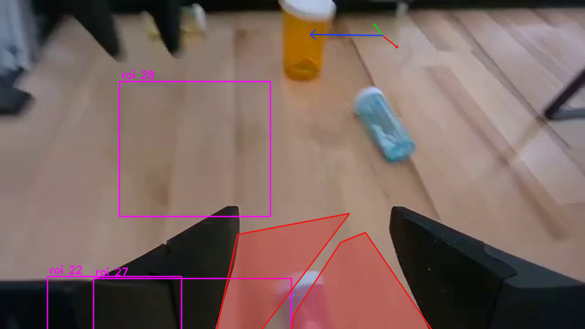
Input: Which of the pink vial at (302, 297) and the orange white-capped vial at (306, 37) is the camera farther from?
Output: The orange white-capped vial
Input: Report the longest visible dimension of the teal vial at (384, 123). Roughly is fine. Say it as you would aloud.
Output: Seven centimetres
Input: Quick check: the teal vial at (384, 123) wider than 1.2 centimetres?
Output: Yes
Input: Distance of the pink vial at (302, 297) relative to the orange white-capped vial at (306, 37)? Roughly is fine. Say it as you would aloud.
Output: Twenty-one centimetres
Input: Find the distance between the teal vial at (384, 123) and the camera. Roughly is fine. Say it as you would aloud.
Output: Twenty-four centimetres
